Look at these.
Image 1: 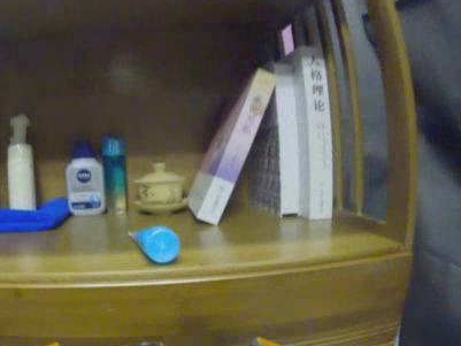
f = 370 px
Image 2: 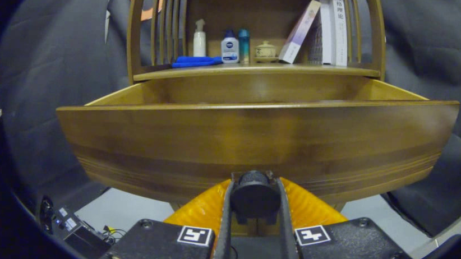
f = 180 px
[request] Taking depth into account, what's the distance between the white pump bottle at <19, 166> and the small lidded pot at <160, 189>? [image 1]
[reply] 238 millimeters.
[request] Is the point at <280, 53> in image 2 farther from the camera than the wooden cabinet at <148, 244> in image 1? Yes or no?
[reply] Yes.
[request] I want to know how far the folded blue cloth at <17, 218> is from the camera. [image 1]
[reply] 444 millimeters.
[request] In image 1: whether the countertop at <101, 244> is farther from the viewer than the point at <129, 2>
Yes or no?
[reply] No.
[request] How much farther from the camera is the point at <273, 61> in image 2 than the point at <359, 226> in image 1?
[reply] 104 millimeters.
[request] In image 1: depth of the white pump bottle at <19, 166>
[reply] 531 millimeters.
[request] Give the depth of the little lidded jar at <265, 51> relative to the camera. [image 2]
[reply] 515 millimeters.
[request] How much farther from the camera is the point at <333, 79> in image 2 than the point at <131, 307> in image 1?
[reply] 48 millimeters.
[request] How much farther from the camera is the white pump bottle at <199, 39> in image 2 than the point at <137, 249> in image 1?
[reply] 186 millimeters.
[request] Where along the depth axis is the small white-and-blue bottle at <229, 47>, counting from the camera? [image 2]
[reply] 557 millimeters.
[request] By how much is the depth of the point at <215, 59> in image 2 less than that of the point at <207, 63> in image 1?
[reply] 103 millimeters.
